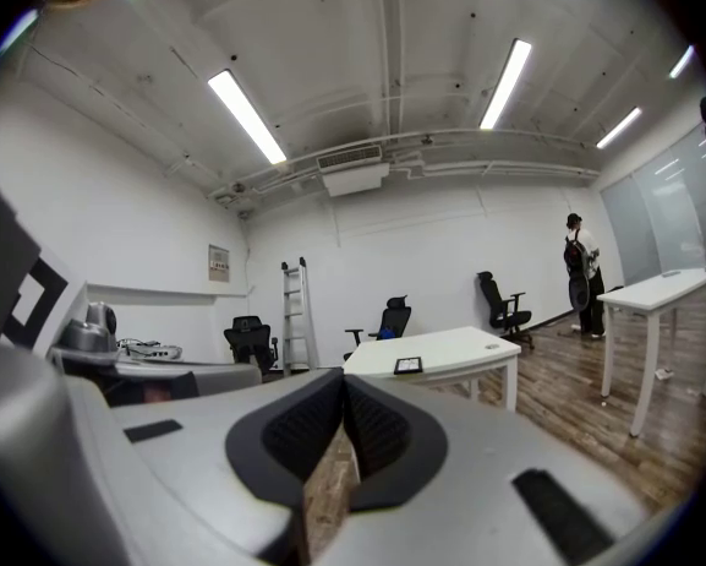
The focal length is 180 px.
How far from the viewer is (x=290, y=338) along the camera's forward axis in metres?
2.73

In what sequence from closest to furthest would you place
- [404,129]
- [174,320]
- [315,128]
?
[174,320]
[315,128]
[404,129]

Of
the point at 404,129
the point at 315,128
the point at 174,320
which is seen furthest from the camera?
the point at 404,129

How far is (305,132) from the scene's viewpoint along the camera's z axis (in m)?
2.12

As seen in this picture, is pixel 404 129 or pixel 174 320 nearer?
pixel 174 320

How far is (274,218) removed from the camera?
321.2 centimetres

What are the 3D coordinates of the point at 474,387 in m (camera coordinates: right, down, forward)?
(0.863, 0.744, 1.092)

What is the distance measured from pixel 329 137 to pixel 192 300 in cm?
305.8

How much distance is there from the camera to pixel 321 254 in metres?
3.06

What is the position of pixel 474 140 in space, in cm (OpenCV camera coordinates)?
(203.5, -233.2, 228.2)

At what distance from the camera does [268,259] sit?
124.37 inches

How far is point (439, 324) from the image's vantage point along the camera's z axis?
2.72m

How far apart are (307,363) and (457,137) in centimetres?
425.3

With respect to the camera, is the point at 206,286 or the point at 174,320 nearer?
the point at 174,320

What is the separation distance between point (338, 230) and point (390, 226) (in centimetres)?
88.8

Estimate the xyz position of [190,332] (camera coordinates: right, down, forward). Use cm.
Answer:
(-213.2, 67.2, 189.9)

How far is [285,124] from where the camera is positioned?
1882 millimetres

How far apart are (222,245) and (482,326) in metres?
4.46

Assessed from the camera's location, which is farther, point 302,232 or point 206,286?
point 302,232

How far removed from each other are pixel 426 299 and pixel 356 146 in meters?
2.50

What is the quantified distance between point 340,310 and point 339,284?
1.361ft

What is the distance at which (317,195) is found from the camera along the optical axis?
315.5 cm

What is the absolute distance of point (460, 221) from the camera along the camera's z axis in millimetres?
2820
